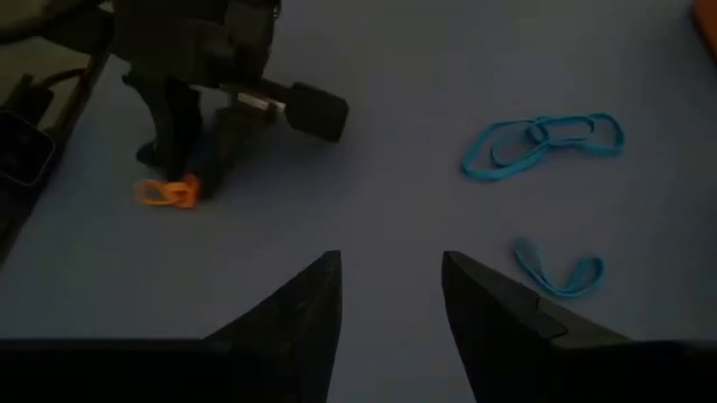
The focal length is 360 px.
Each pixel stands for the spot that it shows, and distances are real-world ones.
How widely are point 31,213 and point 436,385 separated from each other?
310 millimetres

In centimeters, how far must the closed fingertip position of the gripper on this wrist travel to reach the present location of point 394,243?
14.0

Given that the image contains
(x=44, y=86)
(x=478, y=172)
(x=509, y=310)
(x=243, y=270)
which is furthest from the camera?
(x=44, y=86)

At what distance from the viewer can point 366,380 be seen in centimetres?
21.2

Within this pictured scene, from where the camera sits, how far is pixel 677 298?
0.23 m

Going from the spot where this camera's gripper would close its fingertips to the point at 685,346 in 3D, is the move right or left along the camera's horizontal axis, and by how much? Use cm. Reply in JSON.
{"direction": "right", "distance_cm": 2.1}

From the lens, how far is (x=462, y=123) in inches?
11.39

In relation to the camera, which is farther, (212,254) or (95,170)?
(95,170)

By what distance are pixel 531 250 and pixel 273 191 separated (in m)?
0.18

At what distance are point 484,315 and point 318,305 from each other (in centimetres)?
3.5

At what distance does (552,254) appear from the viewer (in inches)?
9.49

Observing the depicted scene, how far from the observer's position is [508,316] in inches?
2.67

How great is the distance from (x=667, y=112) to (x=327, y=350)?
13.48 inches

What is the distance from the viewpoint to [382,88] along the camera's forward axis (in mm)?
308

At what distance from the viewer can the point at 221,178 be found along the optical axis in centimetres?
27.4

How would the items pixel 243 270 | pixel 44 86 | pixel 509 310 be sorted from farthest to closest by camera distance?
pixel 44 86, pixel 243 270, pixel 509 310

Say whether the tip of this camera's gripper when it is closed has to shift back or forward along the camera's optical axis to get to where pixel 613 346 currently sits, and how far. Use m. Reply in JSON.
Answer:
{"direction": "back", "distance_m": 0.065}

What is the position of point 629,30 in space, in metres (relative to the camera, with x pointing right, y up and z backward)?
(0.244, 0.157, -0.327)

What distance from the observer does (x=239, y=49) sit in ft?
0.67

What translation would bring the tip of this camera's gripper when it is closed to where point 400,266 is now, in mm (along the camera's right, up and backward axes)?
(16, -24, -132)

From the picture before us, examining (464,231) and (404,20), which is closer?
(464,231)

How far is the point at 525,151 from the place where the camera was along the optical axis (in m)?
0.28

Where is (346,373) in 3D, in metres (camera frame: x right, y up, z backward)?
(-0.008, -0.101, -0.214)

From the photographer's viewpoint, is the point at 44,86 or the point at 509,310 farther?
the point at 44,86

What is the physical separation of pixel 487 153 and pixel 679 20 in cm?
24.0

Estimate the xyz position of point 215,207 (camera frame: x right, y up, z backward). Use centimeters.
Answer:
(-10.5, -0.3, -26.4)

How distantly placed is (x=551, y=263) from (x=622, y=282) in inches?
1.74
